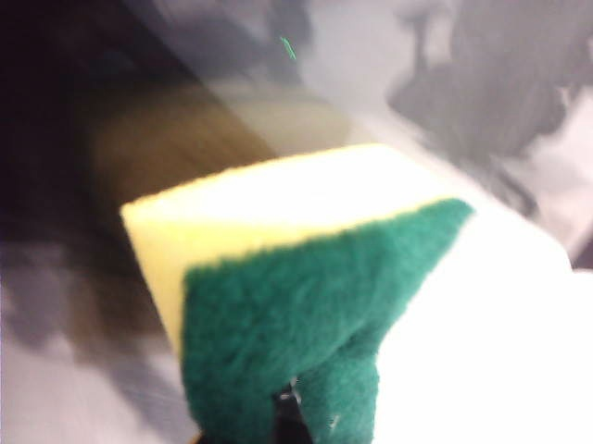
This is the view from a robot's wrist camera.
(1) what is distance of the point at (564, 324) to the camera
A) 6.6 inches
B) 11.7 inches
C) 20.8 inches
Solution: C)
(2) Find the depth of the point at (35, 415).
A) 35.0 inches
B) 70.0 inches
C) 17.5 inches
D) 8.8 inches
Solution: C)
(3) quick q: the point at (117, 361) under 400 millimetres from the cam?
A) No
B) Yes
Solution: A)
